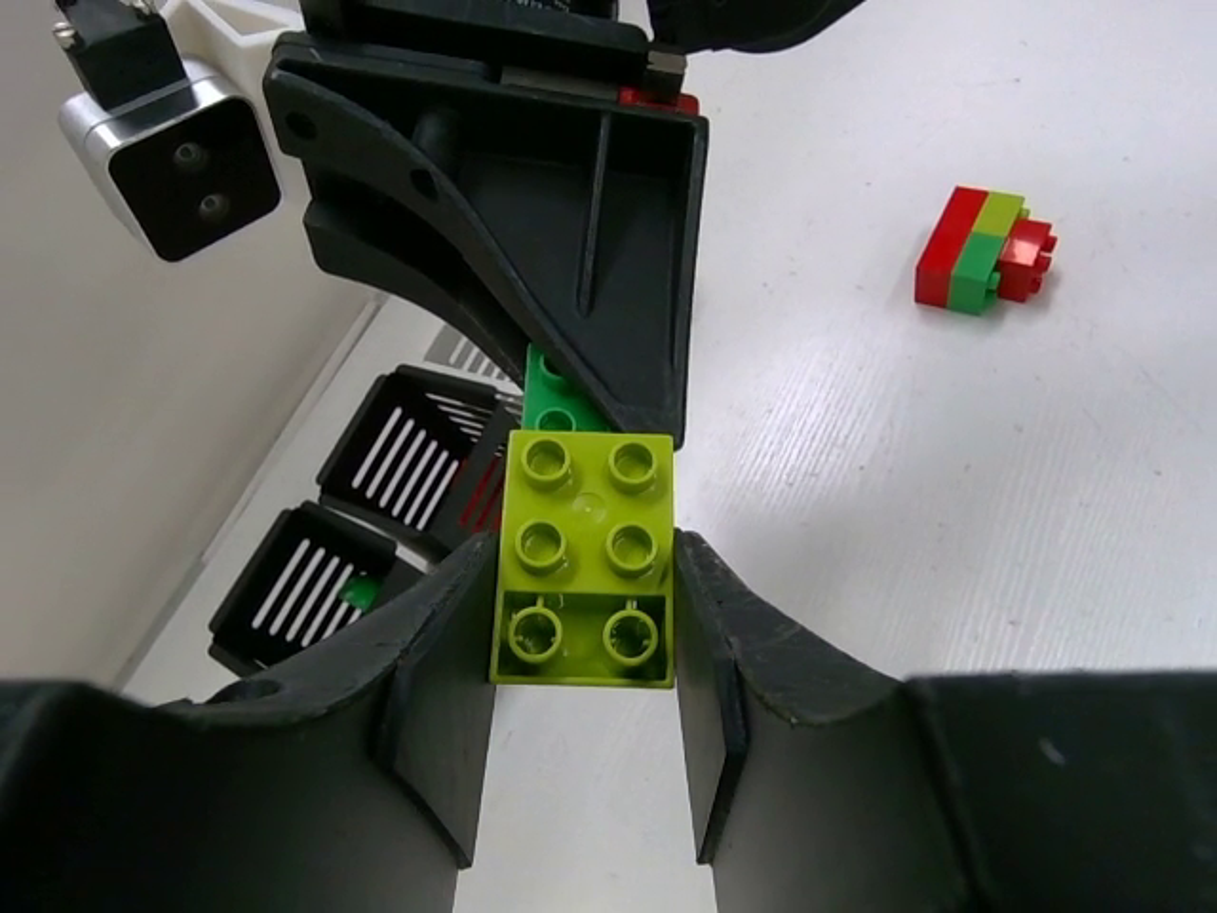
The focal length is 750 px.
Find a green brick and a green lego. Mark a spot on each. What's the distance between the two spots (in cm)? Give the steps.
Green brick: at (584, 550), depth ~ 13.1 cm
Green lego: at (974, 276), depth ~ 40.2 cm
Gap across the image ~ 23.3 cm
Depth gap = 40.2 - 13.1 = 27.1 cm
Distance = sqrt(gap across the image**2 + depth gap**2) = sqrt(23.3**2 + 27.1**2) = 35.7 cm
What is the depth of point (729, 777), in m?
0.078
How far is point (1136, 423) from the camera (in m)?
0.371
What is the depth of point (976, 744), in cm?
3.2
